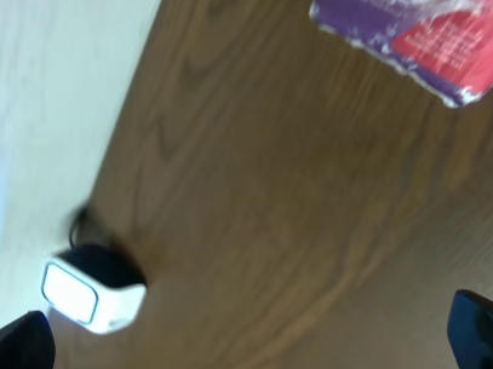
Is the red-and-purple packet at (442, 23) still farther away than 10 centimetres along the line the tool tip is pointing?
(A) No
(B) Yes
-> B
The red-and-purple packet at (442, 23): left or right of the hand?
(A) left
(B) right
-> B
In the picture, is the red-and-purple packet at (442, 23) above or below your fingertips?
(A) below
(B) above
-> B
